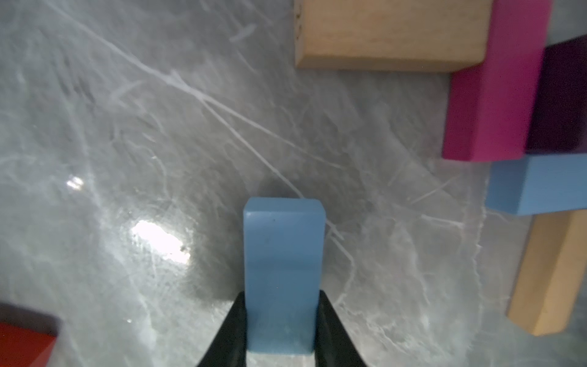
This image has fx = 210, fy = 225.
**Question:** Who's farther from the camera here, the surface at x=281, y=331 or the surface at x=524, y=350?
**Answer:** The surface at x=524, y=350

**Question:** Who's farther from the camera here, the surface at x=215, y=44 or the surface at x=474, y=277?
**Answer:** The surface at x=474, y=277

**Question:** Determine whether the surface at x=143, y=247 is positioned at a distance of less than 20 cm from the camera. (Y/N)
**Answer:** Y

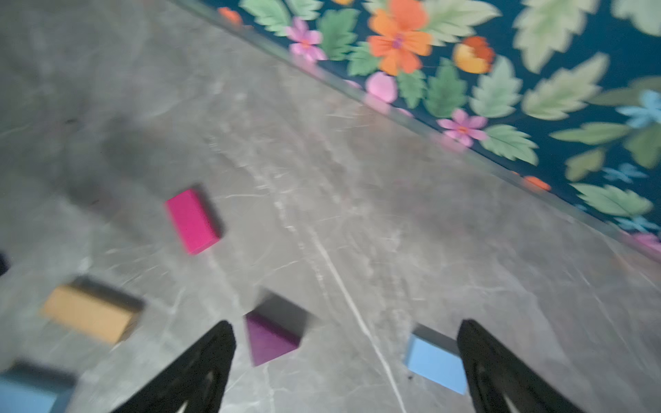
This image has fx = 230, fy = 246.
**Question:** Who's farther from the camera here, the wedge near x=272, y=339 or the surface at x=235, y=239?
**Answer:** The surface at x=235, y=239

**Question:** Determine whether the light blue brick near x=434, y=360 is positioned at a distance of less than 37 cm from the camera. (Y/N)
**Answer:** Y

